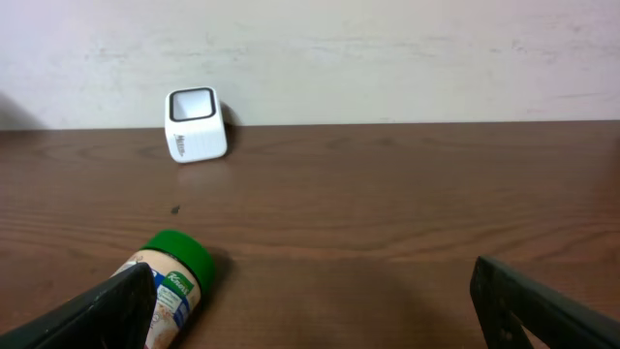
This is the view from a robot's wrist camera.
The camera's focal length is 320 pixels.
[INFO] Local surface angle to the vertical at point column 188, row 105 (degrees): 69
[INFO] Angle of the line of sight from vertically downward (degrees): 58
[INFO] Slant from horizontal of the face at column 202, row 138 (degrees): 86
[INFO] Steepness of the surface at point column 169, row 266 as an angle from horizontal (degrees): 33
